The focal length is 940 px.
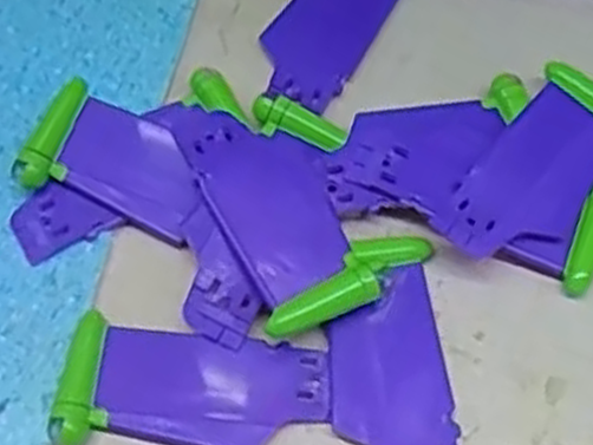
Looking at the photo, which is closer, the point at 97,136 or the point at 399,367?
the point at 399,367

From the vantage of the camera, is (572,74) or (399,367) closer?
(399,367)

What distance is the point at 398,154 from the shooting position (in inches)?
12.90

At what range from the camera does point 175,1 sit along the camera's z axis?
379 mm

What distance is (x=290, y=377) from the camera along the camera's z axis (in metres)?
0.302

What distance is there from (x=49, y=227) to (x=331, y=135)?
0.103 meters

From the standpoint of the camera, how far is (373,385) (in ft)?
0.976

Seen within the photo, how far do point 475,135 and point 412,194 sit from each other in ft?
0.108

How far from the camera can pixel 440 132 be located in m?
0.334

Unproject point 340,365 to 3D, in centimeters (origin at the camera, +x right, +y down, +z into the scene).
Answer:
(1.4, 4.6, 30.1)

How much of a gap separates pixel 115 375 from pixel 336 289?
0.075 metres

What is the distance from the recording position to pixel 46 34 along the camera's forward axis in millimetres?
373

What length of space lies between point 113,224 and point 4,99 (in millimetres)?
72

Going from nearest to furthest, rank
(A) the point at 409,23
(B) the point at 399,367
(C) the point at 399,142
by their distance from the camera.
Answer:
1. (B) the point at 399,367
2. (C) the point at 399,142
3. (A) the point at 409,23

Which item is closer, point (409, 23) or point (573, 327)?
point (573, 327)

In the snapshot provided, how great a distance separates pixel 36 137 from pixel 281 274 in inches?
3.90

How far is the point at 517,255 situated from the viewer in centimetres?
31.2

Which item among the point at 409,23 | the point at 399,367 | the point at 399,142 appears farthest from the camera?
the point at 409,23

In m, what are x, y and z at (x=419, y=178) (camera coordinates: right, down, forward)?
(0.042, -0.015, 0.323)

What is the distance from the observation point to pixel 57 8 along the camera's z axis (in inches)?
14.90

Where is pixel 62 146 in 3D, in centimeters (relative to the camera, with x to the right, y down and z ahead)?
(-8.2, -2.6, 33.4)

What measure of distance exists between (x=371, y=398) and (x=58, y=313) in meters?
0.108

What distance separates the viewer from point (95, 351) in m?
0.306
